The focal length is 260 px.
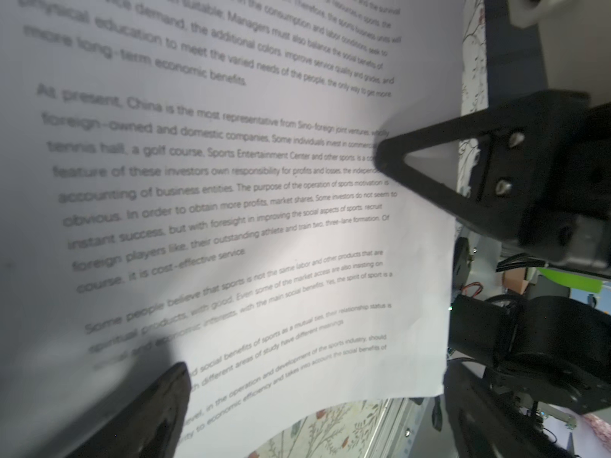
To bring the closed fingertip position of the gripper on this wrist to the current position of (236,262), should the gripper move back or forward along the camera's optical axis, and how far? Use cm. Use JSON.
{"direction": "forward", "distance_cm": 1.8}

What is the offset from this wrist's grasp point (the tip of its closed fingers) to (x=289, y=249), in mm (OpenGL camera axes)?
(-11, 41, -33)

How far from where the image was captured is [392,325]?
183mm

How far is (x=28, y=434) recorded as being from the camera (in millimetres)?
77

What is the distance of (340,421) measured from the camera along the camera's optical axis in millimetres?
192

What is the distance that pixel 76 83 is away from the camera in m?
0.072

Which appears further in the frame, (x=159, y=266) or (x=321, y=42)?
(x=321, y=42)

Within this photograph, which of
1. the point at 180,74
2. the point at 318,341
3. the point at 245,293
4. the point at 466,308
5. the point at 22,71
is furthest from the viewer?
the point at 466,308

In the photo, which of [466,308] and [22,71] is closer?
[22,71]

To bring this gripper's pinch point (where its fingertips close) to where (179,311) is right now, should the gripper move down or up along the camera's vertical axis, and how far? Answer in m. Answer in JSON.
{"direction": "up", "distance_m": 0.022}

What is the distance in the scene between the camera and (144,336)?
94 mm

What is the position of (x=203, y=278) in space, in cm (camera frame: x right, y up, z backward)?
(-4.1, -1.8, -10.5)

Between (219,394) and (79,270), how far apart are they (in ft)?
0.249

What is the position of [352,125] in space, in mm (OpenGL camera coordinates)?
(26, 52, -139)

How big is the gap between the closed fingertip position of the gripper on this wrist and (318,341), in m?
0.060

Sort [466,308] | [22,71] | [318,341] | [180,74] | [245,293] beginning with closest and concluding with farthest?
[22,71]
[180,74]
[245,293]
[318,341]
[466,308]

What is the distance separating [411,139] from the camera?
0.439 ft

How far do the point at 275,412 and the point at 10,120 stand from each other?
0.500ft

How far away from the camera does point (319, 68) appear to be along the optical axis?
0.120 metres

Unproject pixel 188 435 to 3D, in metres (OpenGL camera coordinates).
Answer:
(-0.049, -0.082, -0.111)

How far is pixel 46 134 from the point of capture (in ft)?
0.228

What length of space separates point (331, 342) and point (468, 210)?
0.345ft

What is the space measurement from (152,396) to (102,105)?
0.080m

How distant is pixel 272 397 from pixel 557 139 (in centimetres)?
18.3

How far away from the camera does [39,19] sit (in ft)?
0.215
